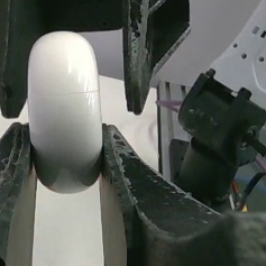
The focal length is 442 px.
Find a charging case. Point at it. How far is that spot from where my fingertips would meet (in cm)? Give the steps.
Where the fingertips would meet: pixel (69, 135), depth ≈ 14.9 cm
Charging case: pixel (65, 109), depth ≈ 11.6 cm
Ahead = object depth − fingertip depth = 11.6 − 14.9 = -3.3 cm
Right of the fingertips ≈ -0.1 cm
Down from the fingertips ≈ -1.1 cm
Distance = √(ahead² + right² + down²) = √((-3.3)² + (-0.1)² + (-1.1)²) = 3.5 cm
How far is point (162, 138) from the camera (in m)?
0.640
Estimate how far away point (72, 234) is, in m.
0.445
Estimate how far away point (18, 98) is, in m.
0.154
